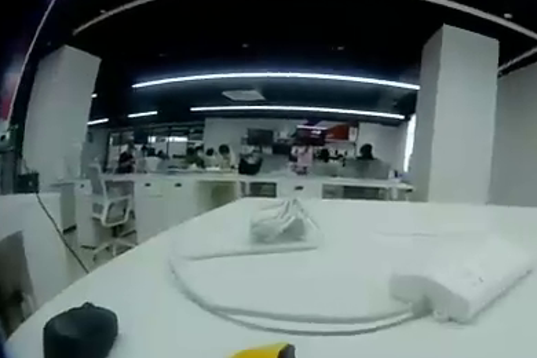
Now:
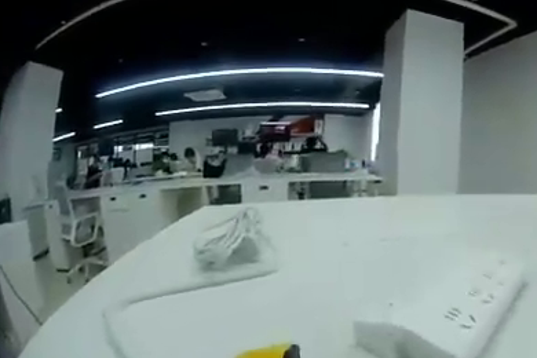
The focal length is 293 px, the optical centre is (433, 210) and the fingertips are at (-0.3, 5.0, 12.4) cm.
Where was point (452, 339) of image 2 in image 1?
[463, 288]
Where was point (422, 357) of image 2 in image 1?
[438, 299]
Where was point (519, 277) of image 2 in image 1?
[526, 264]
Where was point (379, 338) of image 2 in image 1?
[406, 288]
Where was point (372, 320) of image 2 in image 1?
[402, 273]
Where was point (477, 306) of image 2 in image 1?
[486, 272]
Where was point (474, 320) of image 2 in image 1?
[482, 281]
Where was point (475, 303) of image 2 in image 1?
[485, 270]
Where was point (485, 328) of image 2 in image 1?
[490, 288]
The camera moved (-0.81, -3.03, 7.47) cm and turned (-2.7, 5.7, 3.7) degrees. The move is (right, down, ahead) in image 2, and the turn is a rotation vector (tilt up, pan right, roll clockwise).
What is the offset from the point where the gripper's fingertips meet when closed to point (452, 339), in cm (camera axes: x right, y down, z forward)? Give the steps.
Match in image 1: (463, 288)
Lens distortion: too large to triangulate
Estimated depth: about 18.0 cm
Right of the camera: about 1.2 cm
Down from the camera: about 8.6 cm
From the fingertips = (right, down, depth) - fingertips = (1.2, 8.6, 18.0) - (-0.3, 5.0, 12.4) = (1.5, 3.6, 5.6) cm
Would closing now pinch that exact spot? no
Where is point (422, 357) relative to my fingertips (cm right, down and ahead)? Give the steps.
Match in image 1: (438, 299)
Lens distortion: too large to triangulate
Estimated depth: about 17.9 cm
Right of the camera: about -0.8 cm
Down from the camera: about 9.9 cm
From the fingertips = (right, down, depth) - fingertips = (-0.8, 9.9, 17.9) - (-0.3, 5.0, 12.4) = (-0.5, 4.9, 5.5) cm
Would closing now pinch that exact spot? no
